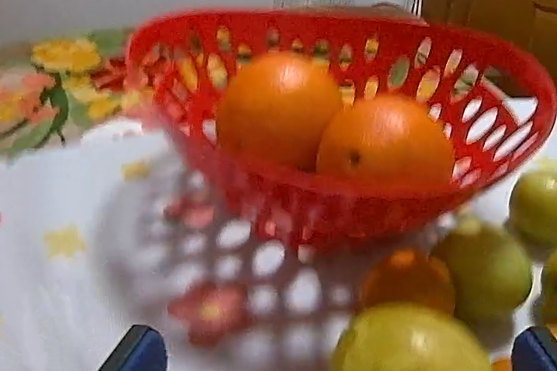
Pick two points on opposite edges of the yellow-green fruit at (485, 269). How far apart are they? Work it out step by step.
Real size ≈ 5.3 cm
Endpoints: (465, 219), (504, 315)
Size in the image = √((504 − 465)² + (315 − 219)²) = 104 px
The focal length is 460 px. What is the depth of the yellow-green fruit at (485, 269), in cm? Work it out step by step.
Distance = focal length × real size / size in the image = 460 × 5.3 / 104 = 23.4 cm
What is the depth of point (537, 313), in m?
0.250
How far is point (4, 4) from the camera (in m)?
1.471
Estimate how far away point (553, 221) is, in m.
0.273
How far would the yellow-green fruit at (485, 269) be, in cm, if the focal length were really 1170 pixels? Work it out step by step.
Distance = focal length × real size / size in the image = 1170 × 5.3 / 104 = 59.6 cm
